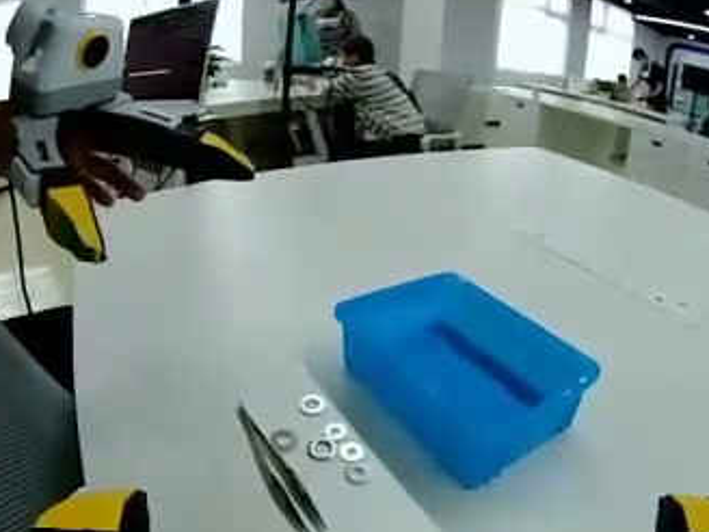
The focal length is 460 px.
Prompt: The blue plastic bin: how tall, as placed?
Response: Roughly 55 mm

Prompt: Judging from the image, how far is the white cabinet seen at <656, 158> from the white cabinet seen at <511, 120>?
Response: Roughly 1308 mm

